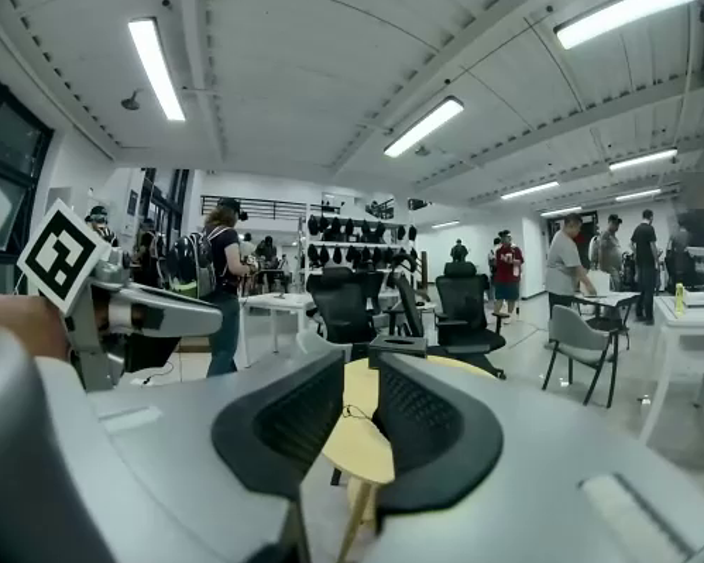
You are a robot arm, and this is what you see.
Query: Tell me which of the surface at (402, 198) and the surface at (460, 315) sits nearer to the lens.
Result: surface at (460, 315)
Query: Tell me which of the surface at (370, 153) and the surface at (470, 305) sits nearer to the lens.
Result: surface at (470, 305)
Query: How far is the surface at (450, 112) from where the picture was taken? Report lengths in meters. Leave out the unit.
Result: 1.45
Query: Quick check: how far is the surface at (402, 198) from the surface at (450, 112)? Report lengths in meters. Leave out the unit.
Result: 2.68
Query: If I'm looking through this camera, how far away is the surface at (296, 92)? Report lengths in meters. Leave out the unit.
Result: 1.65
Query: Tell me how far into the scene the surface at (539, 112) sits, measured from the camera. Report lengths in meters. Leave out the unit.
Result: 1.48
